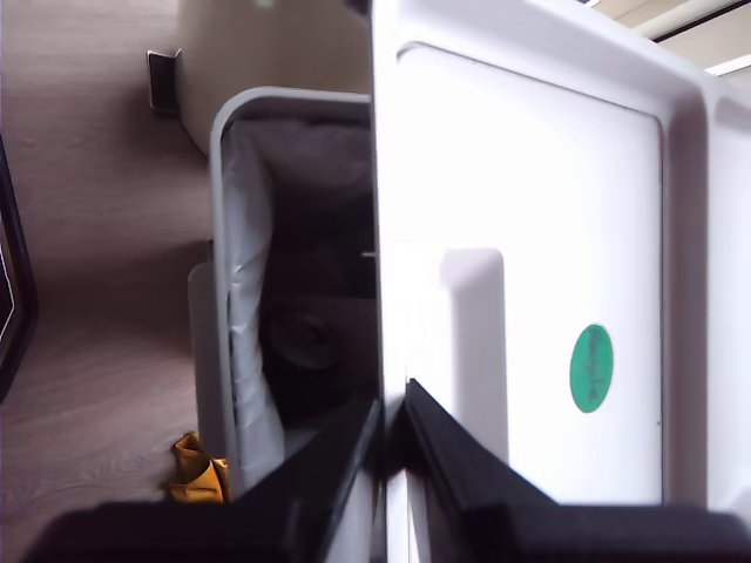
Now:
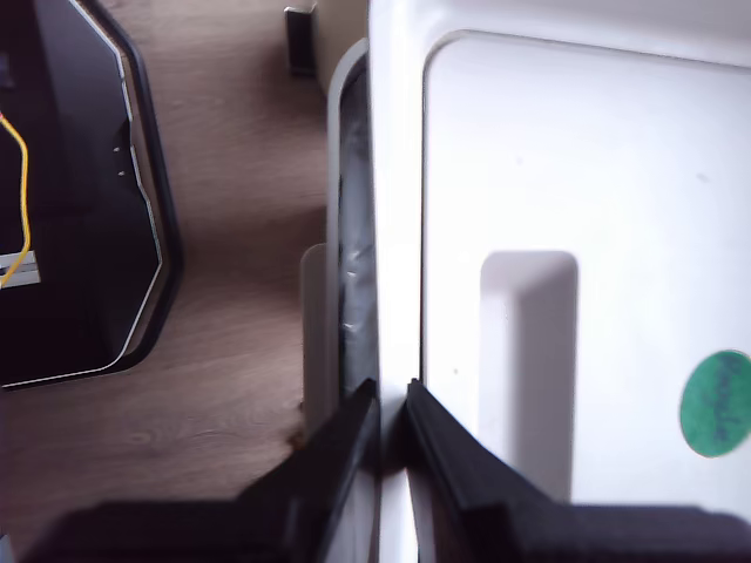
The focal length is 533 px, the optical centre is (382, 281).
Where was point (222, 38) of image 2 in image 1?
[79, 77]
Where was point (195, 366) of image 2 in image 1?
[52, 417]
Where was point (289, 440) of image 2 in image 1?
[161, 486]
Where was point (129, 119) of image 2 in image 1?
out of view
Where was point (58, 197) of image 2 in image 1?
out of view
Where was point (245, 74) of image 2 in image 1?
[105, 113]
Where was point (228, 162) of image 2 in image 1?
[87, 200]
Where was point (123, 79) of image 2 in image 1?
out of view
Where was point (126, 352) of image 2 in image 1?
out of view
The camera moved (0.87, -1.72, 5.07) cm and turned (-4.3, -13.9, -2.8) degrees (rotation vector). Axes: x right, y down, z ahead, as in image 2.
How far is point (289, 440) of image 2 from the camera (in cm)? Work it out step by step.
Match in image 1: (161, 486)
Lens distortion: small
Without the rotation = (161, 486) rotated by (4.3, 13.9, 2.8) degrees = (297, 422)
Parallax in y = 422 - 440 = -18 px
Pixels from centre = 422 - 281 = 141 px
Depth = (focal length * move down - pixels from centre * move ahead) / parallax = (533 * (-1.72) - 141 * 5.07) / (-18) = (-916.76 - 714.87) / (-18) = -1631.63 / (-18) = 90.6 cm
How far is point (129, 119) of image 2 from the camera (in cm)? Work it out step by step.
Match in image 1: out of view, so can't triangulate
Estimated depth ~ 74.2 cm
